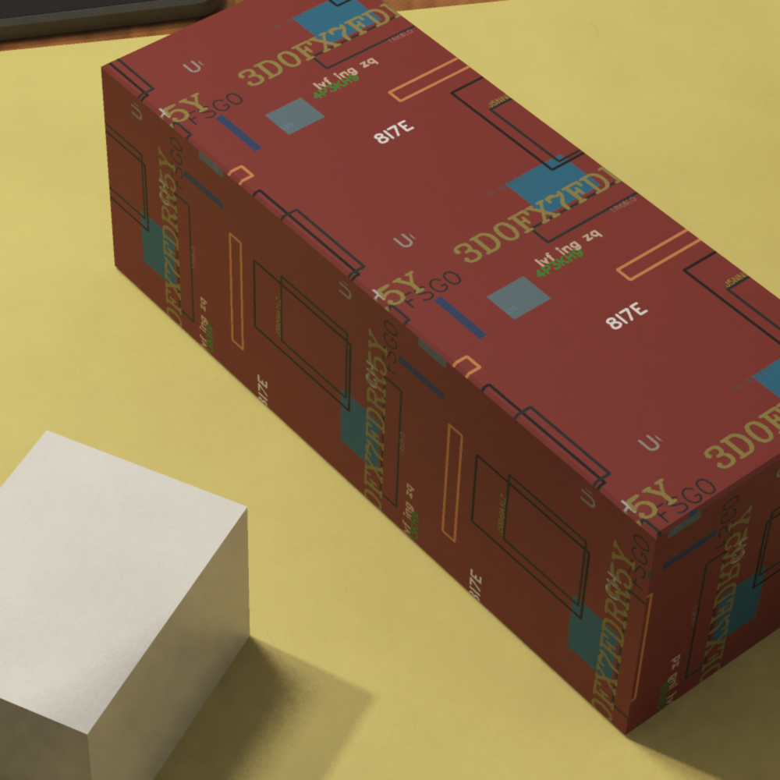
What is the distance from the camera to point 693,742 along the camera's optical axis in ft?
1.86

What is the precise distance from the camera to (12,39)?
29.22 inches

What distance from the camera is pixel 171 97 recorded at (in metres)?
0.62

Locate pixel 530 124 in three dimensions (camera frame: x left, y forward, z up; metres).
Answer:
(-0.035, 0.613, 0.066)

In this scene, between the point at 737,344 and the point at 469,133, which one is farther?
the point at 469,133

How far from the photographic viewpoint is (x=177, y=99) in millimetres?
616

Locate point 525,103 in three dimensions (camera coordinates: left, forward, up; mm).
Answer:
(-40, 729, 84)

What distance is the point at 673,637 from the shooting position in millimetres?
554

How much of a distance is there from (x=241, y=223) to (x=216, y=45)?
56 millimetres

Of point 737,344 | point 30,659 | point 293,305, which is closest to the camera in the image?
point 30,659

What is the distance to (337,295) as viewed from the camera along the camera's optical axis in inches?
22.88

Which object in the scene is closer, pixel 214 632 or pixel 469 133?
pixel 214 632

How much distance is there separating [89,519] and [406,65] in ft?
0.50

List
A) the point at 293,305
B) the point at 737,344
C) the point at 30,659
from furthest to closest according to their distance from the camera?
the point at 293,305, the point at 737,344, the point at 30,659

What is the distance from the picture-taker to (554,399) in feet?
1.79

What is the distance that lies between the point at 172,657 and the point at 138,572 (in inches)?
0.79

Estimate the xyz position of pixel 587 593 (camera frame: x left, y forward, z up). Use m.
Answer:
(-0.044, 0.552, -0.045)

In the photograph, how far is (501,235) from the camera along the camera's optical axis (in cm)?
58.3

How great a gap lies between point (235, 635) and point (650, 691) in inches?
3.80

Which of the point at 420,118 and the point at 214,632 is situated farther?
the point at 420,118

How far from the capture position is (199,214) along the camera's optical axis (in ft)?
2.03

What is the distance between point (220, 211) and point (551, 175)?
8.2 centimetres

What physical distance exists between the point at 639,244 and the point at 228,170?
100 mm
